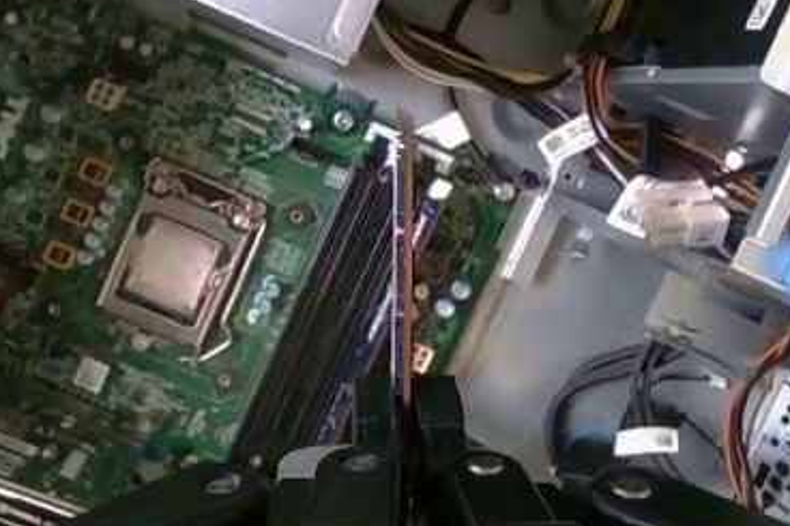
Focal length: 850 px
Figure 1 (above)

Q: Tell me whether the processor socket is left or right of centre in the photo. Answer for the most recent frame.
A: Left.
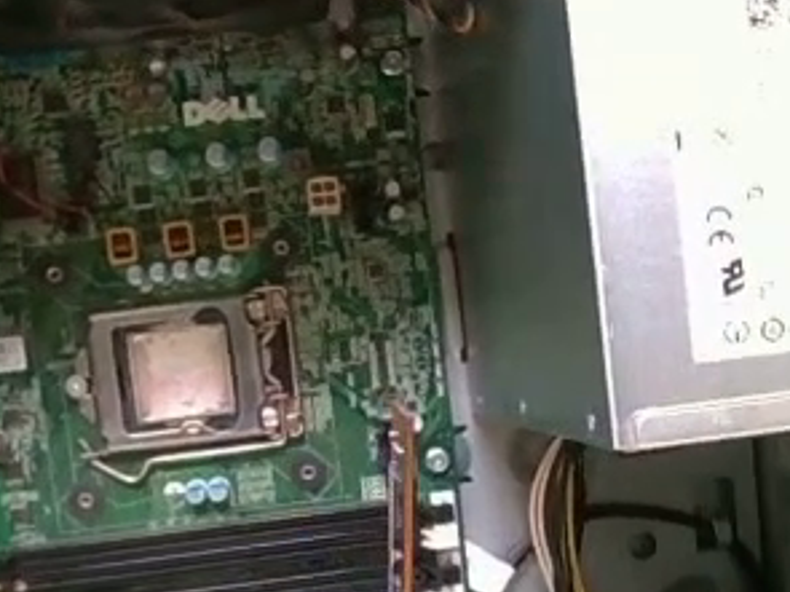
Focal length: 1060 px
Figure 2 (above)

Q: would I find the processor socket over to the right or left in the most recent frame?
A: Left.
